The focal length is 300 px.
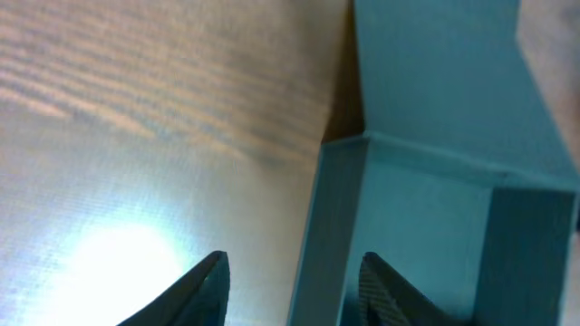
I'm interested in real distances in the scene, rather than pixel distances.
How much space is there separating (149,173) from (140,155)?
16 millimetres

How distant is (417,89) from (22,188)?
29.2 cm

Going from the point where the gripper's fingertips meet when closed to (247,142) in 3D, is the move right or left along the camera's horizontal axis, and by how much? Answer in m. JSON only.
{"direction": "left", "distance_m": 0.037}

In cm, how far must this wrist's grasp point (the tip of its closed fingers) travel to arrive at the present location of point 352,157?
12.5

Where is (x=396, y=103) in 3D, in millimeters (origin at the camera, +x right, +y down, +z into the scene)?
(70, -40, 198)

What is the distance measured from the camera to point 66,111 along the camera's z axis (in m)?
0.214

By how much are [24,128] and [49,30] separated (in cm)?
7.3

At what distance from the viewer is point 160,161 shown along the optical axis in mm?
230

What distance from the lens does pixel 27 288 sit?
208mm

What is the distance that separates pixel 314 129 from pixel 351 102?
0.044 m

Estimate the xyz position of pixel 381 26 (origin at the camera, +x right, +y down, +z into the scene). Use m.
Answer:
(0.072, -0.110, 0.235)

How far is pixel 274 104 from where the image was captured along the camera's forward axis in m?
0.254

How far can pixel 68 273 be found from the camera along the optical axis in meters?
0.214

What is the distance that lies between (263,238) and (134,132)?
0.133 metres

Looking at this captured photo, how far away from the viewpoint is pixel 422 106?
0.678 feet

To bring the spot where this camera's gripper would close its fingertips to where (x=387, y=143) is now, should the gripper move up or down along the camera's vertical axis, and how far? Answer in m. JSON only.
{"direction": "up", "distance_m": 0.047}

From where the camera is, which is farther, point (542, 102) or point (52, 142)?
point (542, 102)

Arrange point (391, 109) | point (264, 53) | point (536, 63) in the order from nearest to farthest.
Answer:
point (391, 109) → point (264, 53) → point (536, 63)

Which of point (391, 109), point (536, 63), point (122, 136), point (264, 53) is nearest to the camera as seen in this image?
point (391, 109)

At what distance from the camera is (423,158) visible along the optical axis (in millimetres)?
225

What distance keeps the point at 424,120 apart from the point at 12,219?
0.296m

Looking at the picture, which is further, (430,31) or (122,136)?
(430,31)

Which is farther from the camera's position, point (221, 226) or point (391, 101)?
point (221, 226)

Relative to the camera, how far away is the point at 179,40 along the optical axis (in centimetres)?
23.4

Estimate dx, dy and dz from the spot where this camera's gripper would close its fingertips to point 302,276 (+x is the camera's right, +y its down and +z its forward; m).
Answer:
(0.009, 0.061, 0.151)

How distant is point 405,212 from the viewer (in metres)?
0.285

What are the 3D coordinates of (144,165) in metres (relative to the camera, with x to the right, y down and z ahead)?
(-0.115, 0.001, 0.227)
